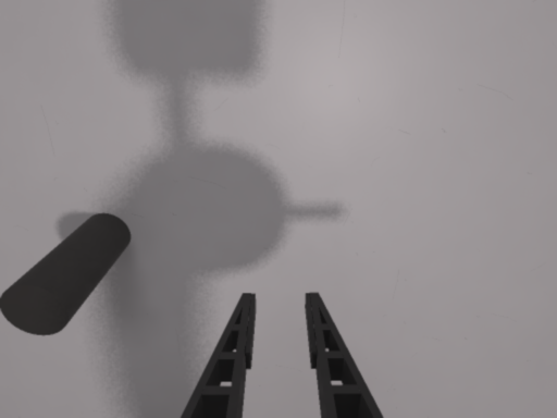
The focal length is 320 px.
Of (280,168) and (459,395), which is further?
(459,395)

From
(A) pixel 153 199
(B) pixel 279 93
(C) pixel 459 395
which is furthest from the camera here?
(C) pixel 459 395

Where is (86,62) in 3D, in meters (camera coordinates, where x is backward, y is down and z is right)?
(-0.153, -0.069, -0.091)

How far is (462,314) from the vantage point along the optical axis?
22.2 centimetres

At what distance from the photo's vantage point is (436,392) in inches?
10.07

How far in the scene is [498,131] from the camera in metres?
0.170

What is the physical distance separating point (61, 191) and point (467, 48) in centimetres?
22.1

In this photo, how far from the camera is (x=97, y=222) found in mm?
175

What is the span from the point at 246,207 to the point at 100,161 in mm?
81

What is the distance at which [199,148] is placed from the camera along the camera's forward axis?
0.171m

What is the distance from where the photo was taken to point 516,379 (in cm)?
25.1

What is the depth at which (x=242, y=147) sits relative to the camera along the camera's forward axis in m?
0.171

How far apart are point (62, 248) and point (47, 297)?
28 mm

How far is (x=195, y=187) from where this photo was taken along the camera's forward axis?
180mm

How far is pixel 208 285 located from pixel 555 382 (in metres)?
0.279

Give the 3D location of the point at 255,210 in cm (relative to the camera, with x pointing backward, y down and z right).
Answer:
(-18.7, 0.1, -1.3)

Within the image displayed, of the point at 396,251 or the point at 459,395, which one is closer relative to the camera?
the point at 396,251

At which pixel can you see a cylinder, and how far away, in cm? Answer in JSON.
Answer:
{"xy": [65, 277], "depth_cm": 13.8}
